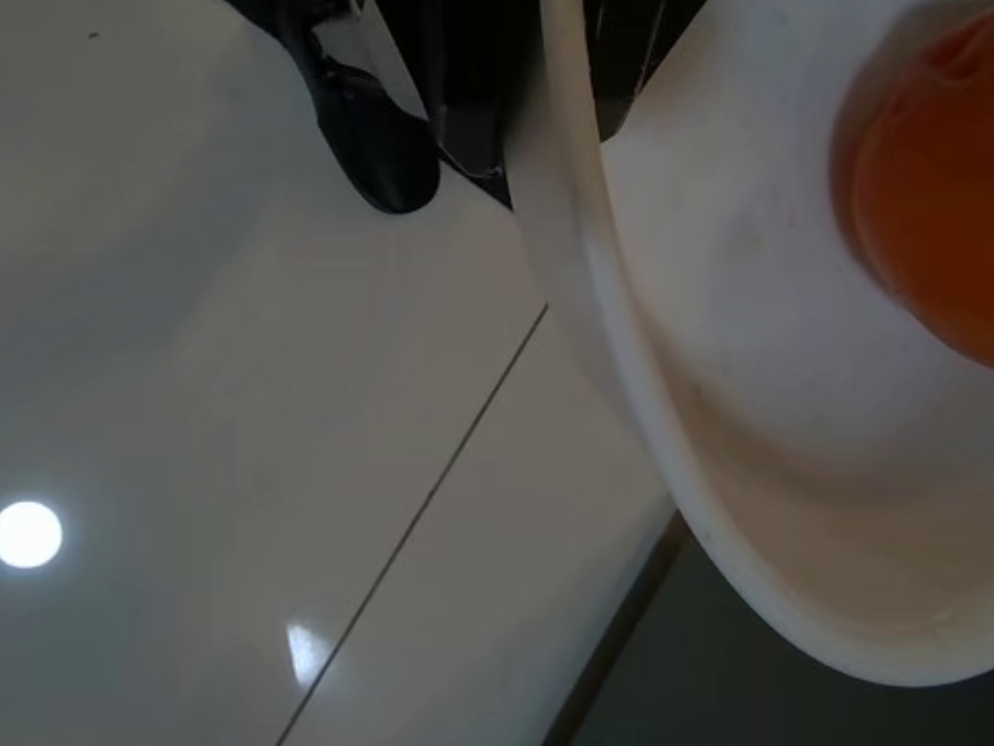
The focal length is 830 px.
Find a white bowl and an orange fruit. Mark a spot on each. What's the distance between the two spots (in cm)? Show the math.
White bowl: pixel (893, 496), depth ~ 12.1 cm
Orange fruit: pixel (976, 162), depth ~ 10.4 cm
Gap in the image plane ~ 4.7 cm
Depth gap = 12.1 - 10.4 = 1.7 cm
Total distance = sqrt(gap in the image plane**2 + depth gap**2) = sqrt(4.7**2 + 1.7**2) = 5.0 cm
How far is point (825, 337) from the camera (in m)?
0.13
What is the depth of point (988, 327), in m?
0.11
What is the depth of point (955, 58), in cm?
11.4
